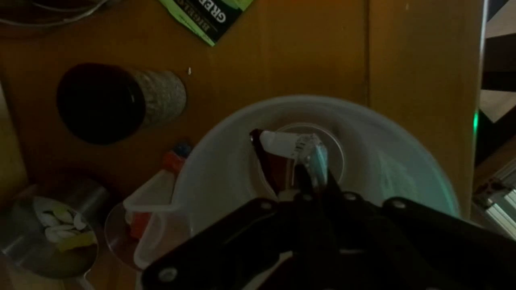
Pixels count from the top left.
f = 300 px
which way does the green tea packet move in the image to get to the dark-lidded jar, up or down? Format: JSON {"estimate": "down"}
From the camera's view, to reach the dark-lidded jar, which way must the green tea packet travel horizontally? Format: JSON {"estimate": "left"}
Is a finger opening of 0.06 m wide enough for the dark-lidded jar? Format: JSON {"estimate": true}
